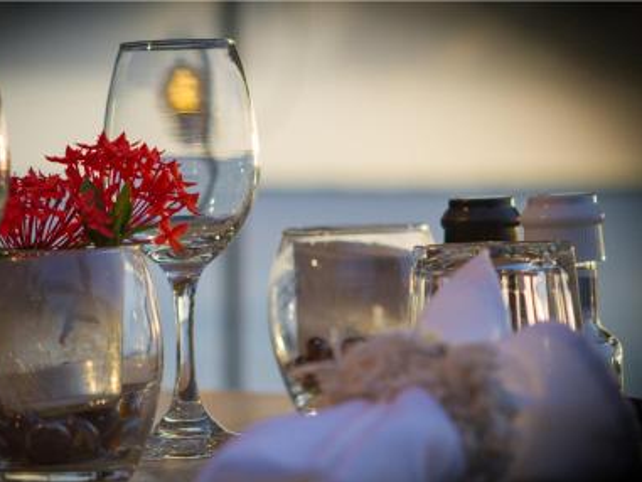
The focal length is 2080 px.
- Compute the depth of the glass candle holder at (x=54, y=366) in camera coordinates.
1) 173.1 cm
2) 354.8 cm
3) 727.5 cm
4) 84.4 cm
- 4
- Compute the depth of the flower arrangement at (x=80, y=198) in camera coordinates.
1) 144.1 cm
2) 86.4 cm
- 2
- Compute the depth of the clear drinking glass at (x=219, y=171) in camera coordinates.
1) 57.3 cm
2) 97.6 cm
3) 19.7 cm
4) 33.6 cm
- 2
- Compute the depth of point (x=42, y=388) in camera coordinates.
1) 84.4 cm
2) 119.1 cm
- 1
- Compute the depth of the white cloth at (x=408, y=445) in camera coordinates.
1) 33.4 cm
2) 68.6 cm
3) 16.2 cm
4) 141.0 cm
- 2
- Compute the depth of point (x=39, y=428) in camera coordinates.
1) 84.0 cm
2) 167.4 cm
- 1
